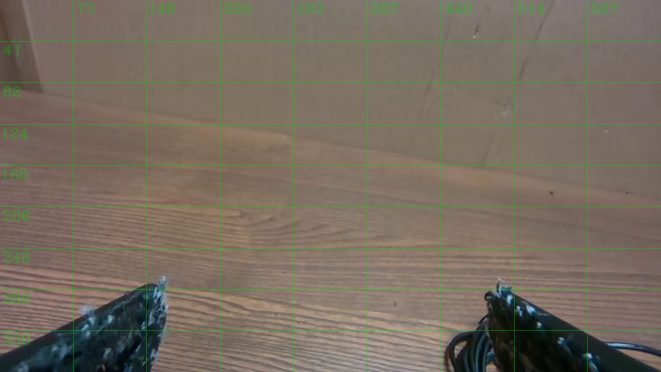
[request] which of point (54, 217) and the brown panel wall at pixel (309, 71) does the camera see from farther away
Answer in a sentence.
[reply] The brown panel wall at pixel (309, 71) is the farther one.
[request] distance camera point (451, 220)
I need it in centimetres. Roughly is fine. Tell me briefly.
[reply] Roughly 46 cm from the viewpoint.
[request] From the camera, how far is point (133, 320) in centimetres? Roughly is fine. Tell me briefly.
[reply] Approximately 8 cm.
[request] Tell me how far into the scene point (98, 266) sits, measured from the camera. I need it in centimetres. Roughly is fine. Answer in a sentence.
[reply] The depth is 30 cm.
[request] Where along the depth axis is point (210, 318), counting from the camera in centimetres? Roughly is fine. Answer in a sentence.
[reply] It's 27 cm away.
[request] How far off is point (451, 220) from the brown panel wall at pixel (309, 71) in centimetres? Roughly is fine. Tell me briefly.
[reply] Approximately 33 cm.
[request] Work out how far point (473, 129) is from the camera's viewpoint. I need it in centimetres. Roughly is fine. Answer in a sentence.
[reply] I'd estimate 61 cm.
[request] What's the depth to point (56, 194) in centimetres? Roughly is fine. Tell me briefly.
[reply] Roughly 37 cm.
